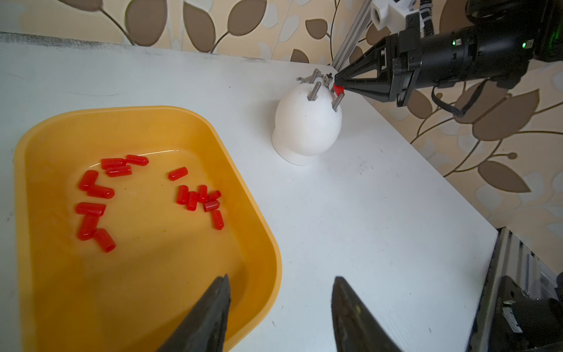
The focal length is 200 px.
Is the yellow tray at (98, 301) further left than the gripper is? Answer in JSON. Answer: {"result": true}
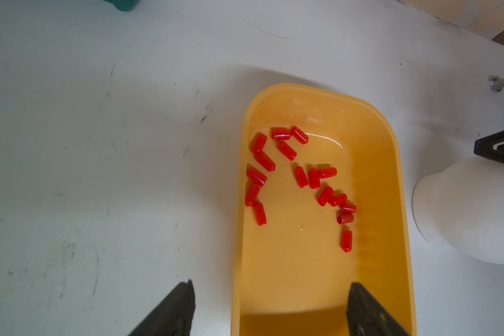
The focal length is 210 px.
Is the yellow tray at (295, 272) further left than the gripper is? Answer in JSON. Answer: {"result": false}
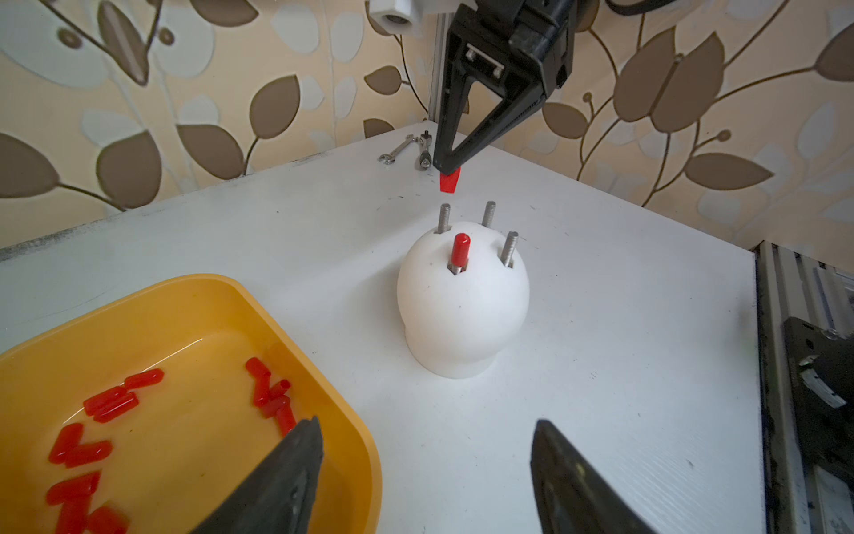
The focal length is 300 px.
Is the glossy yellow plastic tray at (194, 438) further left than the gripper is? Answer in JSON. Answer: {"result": true}
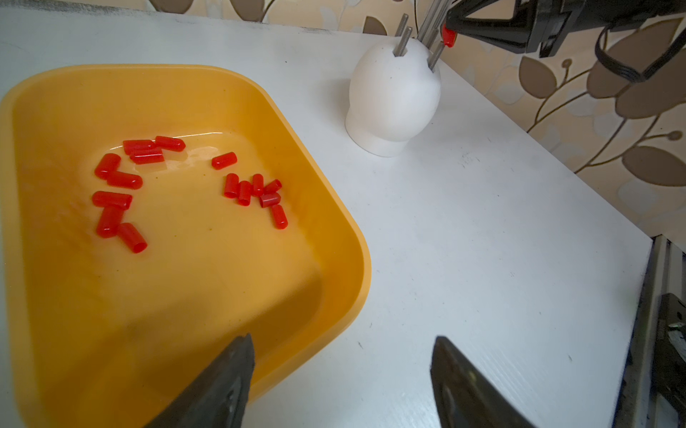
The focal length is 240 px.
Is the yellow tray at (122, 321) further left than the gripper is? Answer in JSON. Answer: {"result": true}
